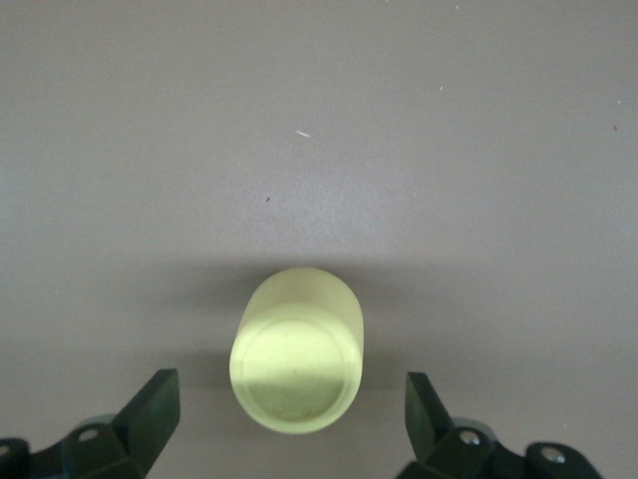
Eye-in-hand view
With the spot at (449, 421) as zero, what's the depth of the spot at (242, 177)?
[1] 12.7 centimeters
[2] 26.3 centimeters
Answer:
[1]
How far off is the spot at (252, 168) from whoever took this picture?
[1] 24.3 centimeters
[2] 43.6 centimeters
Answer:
[1]
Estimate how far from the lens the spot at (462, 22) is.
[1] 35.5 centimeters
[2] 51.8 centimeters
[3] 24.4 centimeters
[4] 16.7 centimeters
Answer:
[3]
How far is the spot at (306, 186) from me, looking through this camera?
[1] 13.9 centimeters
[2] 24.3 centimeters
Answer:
[2]
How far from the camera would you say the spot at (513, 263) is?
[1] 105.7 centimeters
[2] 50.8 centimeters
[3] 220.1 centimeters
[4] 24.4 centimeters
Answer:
[4]
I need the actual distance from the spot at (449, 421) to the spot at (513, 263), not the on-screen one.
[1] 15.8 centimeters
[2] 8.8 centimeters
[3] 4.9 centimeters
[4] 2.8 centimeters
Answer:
[1]
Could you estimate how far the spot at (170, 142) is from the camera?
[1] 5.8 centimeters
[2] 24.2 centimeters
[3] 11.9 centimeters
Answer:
[2]
